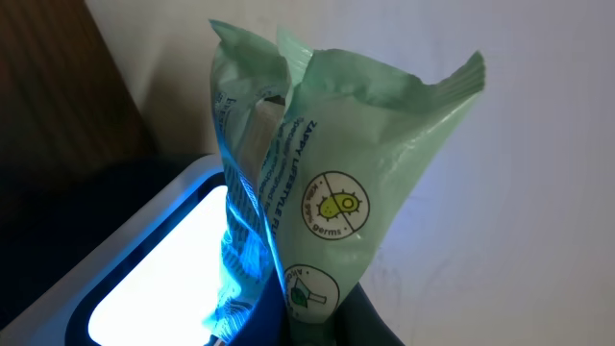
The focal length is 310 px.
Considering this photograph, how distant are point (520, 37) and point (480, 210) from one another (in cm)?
9.4

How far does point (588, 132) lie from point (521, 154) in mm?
27

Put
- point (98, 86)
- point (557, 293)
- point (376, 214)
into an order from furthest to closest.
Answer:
point (557, 293)
point (98, 86)
point (376, 214)

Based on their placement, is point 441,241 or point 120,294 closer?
point 120,294

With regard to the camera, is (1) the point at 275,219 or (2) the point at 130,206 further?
(2) the point at 130,206

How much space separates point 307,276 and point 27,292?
0.304ft

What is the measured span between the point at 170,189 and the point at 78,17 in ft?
0.41

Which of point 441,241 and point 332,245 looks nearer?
point 332,245

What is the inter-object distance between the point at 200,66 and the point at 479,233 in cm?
19.1

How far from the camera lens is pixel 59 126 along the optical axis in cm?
15.7

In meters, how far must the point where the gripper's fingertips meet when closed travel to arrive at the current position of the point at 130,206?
0.08

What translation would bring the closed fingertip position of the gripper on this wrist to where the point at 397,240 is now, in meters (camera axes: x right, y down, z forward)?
(0.062, 0.011, 0.113)

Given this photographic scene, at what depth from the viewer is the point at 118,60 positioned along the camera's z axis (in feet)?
0.61

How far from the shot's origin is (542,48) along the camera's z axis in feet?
0.42

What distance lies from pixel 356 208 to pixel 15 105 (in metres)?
0.16

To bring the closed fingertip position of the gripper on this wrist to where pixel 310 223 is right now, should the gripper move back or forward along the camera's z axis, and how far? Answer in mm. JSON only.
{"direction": "back", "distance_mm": 28}

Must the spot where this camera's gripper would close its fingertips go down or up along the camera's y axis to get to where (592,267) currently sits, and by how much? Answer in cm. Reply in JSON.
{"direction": "down", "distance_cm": 2.2}

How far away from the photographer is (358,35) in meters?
0.14

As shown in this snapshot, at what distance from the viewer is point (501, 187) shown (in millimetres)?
168

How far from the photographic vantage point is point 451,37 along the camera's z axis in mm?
135

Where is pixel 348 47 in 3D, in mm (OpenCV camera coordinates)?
(21, -59, 148)

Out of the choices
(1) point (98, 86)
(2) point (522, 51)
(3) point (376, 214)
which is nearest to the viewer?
(3) point (376, 214)

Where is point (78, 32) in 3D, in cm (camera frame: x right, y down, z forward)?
(-12.3, -7.6, 16.7)

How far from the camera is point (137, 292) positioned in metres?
0.11

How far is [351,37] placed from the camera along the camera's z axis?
5.73 inches

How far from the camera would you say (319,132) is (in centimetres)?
6.6

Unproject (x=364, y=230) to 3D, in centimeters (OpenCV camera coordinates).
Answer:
(1.3, 1.2, 6.6)
